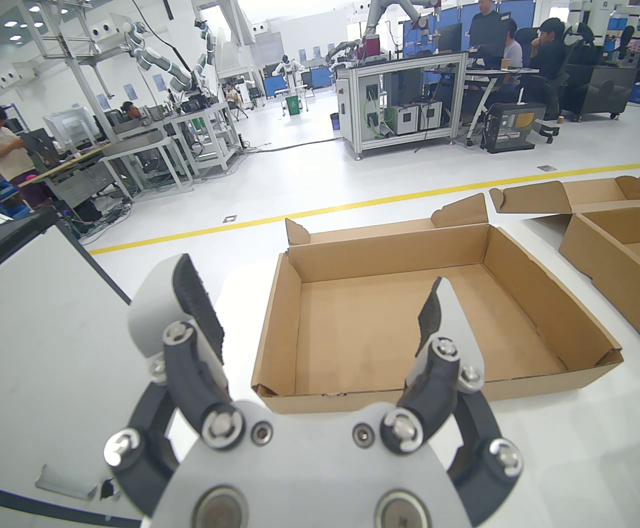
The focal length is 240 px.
### How do the surface at column 548, row 165 and the surface at column 478, row 326 compare, which is closer to the camera?
The surface at column 478, row 326

### Report the depth value at the surface at column 527, row 96. Say it as you would aloud.
Two hundred twenty-four centimetres

### Measure how far the surface at column 548, row 165 and the surface at column 527, row 96 are from each other. Say it as you would aloud.
Eighty-six centimetres

### Of the surface at column 208, row 213 and the surface at column 186, row 67, which one is farther from the camera?
The surface at column 186, row 67

### Please give distance of the surface at column 101, row 37 from the surface at column 478, row 326. Say it as you would aloud.
Four hundred eighty-two centimetres

### how far is the surface at column 307, row 40 from the surface at column 186, row 67 in real life
Say it as you would aloud.
Three hundred centimetres

